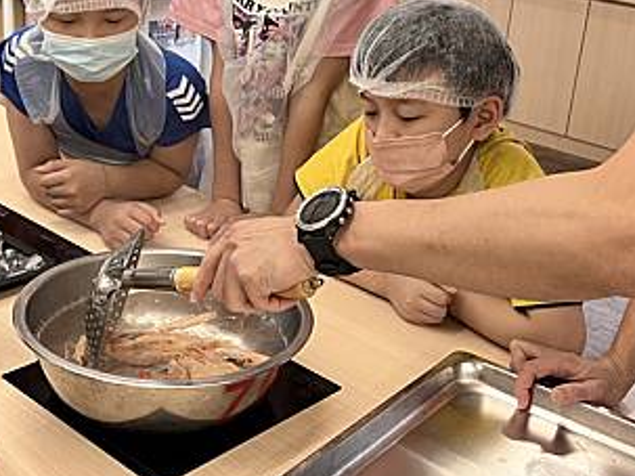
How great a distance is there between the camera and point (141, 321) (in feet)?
4.19

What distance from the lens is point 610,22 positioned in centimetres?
430

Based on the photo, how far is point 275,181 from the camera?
1837 mm

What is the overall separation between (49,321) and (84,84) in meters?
0.60

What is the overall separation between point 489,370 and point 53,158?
90 centimetres

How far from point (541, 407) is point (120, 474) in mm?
511

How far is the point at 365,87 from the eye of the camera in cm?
143

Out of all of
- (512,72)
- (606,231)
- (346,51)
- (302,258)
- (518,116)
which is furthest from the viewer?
(518,116)

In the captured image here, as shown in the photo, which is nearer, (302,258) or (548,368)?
(302,258)

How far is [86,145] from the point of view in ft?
5.70

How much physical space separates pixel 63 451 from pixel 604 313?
263cm

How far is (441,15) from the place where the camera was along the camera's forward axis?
142cm

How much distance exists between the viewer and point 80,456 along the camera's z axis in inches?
39.9

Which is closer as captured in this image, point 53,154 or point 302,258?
point 302,258

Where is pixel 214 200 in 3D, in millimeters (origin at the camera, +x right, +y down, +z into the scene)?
(-196, -72, 1782)

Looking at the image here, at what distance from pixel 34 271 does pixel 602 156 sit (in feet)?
12.3

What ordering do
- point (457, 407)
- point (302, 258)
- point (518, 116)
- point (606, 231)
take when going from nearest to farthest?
point (606, 231) < point (302, 258) < point (457, 407) < point (518, 116)

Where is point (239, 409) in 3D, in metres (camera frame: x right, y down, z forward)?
(-0.09, 0.19, 1.06)

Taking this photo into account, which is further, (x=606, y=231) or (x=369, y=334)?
(x=369, y=334)

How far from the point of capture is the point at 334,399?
1.16 metres

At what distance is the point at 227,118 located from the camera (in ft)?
5.99

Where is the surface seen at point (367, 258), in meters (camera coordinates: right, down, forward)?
(0.05, 0.02, 0.92)

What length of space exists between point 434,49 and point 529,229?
647 mm
